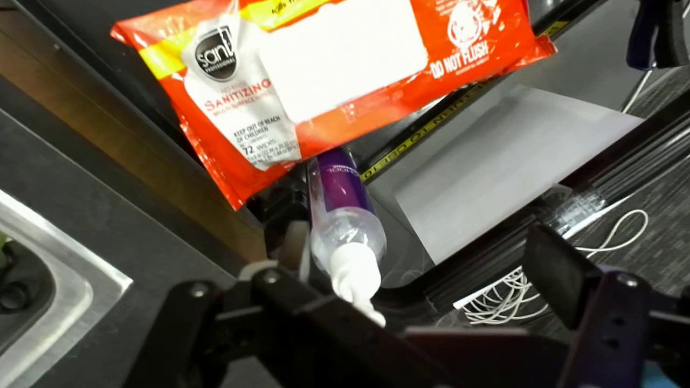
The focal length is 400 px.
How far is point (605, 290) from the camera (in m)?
0.108
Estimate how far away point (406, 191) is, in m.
0.517
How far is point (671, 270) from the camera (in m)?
1.712
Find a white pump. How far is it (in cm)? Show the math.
Pixel: (354, 267)
Endpoints: (332, 287), (380, 283)
Apparent size = sqrt((380 - 332)**2 + (287 - 283)**2) = 48 px
Physical size ~ 2.6 cm
Distance = focal length * physical size / apparent size = 400 * 2.6 / 48 = 21.7 cm
